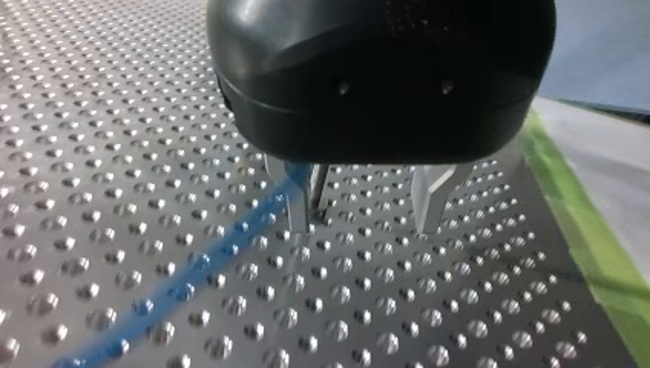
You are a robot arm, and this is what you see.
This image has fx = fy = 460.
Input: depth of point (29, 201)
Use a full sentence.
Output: Point (29, 201) sits 0.197 m from the camera.
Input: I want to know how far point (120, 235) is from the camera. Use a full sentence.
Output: The depth of point (120, 235) is 0.193 m.
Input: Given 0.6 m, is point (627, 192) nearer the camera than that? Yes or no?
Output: Yes.
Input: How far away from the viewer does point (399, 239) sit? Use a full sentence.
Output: Point (399, 239) has a depth from the camera of 0.242 m.
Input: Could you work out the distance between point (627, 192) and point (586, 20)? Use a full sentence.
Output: The Euclidean distance from point (627, 192) to point (586, 20) measures 0.596 m.
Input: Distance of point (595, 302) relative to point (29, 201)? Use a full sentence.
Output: The distance from point (29, 201) to point (595, 302) is 0.268 m.
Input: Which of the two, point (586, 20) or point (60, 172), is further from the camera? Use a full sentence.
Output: Between point (586, 20) and point (60, 172), the greater distance from the camera belongs to point (586, 20).
